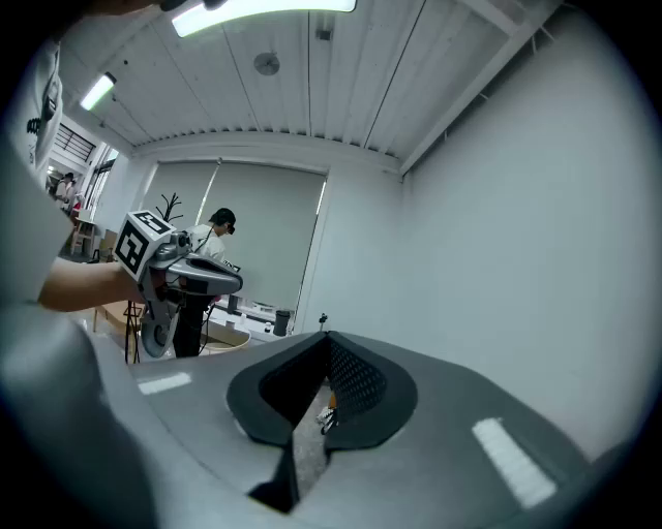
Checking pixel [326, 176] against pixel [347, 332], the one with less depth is pixel [347, 332].
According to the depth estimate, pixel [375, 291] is 1.9 m from the camera.
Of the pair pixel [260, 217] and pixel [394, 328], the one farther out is pixel [260, 217].
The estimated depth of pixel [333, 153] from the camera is 1.9 m.
